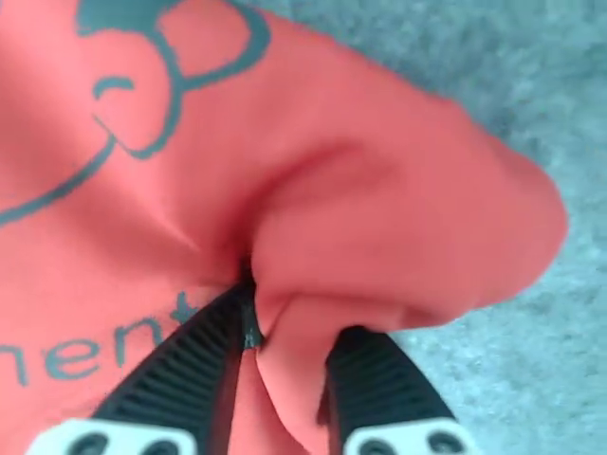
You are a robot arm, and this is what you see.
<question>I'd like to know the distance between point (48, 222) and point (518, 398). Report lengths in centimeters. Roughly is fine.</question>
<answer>Roughly 16 centimeters.</answer>
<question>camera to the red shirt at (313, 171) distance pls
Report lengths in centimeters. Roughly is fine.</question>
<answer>Roughly 10 centimeters.</answer>
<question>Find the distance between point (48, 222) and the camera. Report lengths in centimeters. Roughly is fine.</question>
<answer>Roughly 11 centimeters.</answer>
